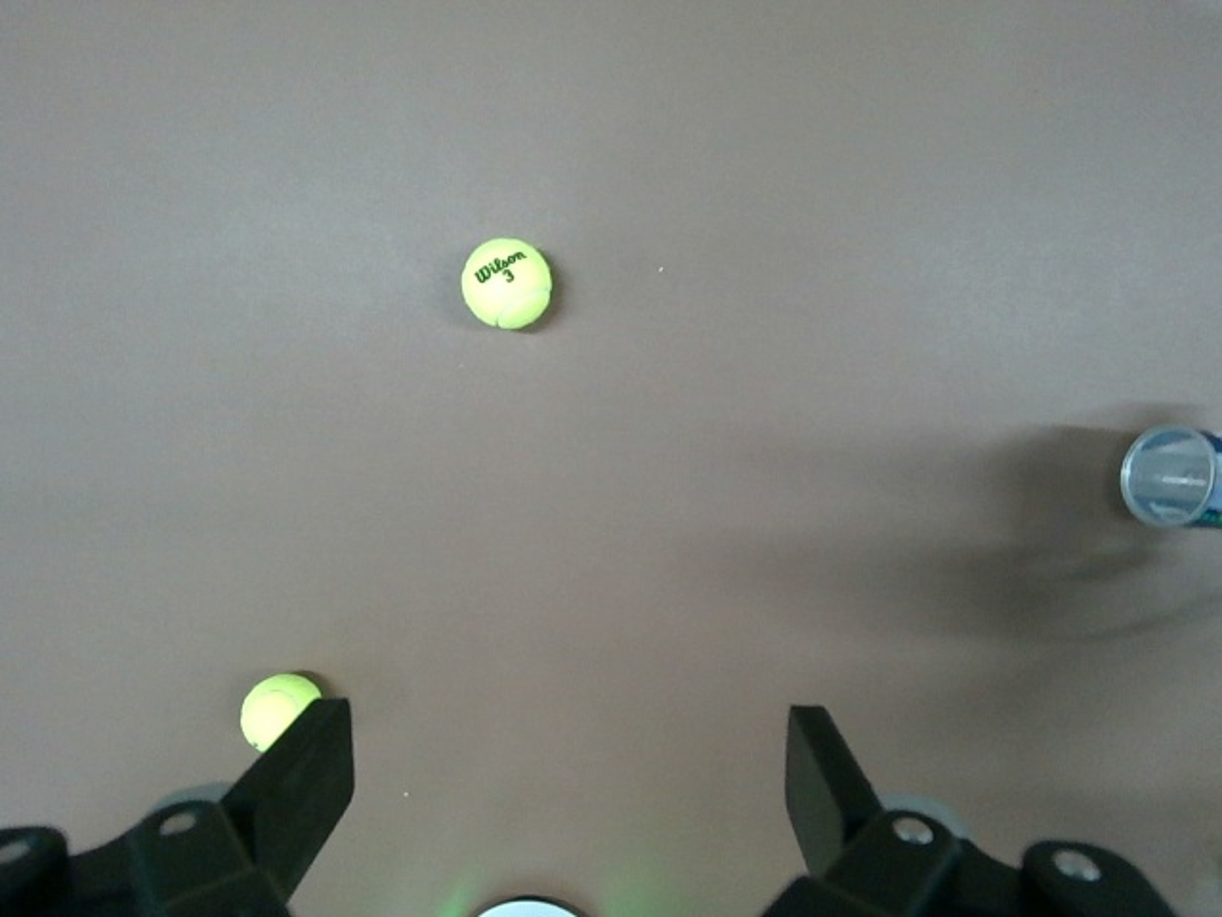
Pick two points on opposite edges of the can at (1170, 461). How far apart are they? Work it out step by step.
Physical span ≈ 8.2 cm
Edges: (1170, 426), (1170, 526)
Apparent span = 526 - 426 = 100 px
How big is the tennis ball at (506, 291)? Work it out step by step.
Physical span ≈ 6.6 cm
Edges: (506, 239), (506, 327)
Apparent span = 327 - 239 = 88 px
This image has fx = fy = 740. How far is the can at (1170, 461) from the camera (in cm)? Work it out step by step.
Depth = focal length * physical span / apparent span = 740 * 8.2 / 100 = 60.7 cm
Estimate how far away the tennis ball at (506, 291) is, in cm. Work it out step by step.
Depth = focal length * physical span / apparent span = 740 * 6.6 / 88 = 55.5 cm
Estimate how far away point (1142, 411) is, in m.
0.620
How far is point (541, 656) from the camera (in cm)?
66.5
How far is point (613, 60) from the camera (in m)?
0.580
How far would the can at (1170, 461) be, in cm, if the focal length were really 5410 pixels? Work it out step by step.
Depth = focal length * physical span / apparent span = 5410 * 8.2 / 100 = 443.6 cm
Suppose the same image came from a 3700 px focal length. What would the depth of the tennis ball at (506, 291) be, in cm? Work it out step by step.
Depth = focal length * physical span / apparent span = 3700 * 6.6 / 88 = 277.5 cm
